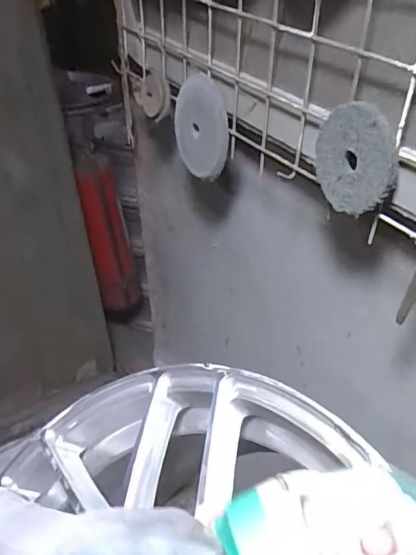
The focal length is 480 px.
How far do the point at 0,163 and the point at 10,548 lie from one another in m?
1.14

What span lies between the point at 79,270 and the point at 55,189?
23.6cm

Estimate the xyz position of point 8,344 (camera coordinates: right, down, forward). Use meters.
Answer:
(-0.643, 0.229, 1.593)

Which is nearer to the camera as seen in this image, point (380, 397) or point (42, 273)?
point (380, 397)

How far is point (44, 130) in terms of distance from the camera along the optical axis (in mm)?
1258

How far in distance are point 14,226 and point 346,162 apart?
1116 millimetres

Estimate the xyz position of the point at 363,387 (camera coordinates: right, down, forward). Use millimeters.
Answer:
(188, 133, 555)

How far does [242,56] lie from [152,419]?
0.40 m

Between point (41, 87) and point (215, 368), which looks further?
point (41, 87)

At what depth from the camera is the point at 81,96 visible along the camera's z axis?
70.36 inches

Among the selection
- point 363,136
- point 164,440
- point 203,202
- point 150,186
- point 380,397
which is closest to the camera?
point 363,136

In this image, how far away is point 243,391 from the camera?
1.266ft

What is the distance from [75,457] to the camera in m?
0.48

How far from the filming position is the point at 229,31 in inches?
21.70

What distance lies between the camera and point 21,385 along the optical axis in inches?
63.61

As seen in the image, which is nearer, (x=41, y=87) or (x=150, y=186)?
(x=150, y=186)

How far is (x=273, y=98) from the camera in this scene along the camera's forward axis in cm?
49.6

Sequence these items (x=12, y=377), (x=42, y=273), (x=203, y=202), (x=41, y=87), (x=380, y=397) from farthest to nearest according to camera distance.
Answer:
(x=12, y=377), (x=42, y=273), (x=41, y=87), (x=203, y=202), (x=380, y=397)

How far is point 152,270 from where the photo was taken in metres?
0.96

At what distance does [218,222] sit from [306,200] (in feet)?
0.64

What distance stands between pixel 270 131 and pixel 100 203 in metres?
0.94

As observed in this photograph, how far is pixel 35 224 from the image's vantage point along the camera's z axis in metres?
1.34

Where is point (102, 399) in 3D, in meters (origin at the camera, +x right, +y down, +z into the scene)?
(-0.103, 0.122, 0.467)
